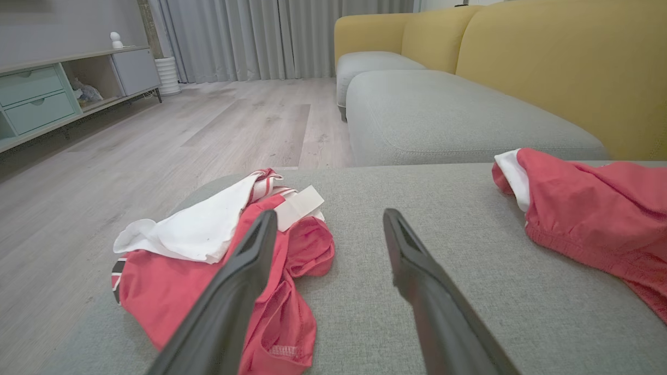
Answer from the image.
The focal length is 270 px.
How much more depth does point (45, 95) have than point (555, 335)?
1: 236.1 cm
2: 126.5 cm
2
How far off is point (569, 309) from whoever took this picture?
1: 9.7 cm
2: 4.6 cm
3: 20.5 cm
4: 43.3 cm
3
Point (511, 303) closer than 10 cm to the lens?
1: Yes
2: No
2
Depth to point (323, 340), please.
1: 19.6 cm
2: 9.0 cm
1
Depth of point (224, 11) from the viewer?
1: 453.7 cm
2: 314.5 cm
2
How far does the camera sit from point (423, 34)?
1: 364.7 cm
2: 668.7 cm
3: 199.0 cm
4: 108.5 cm
3
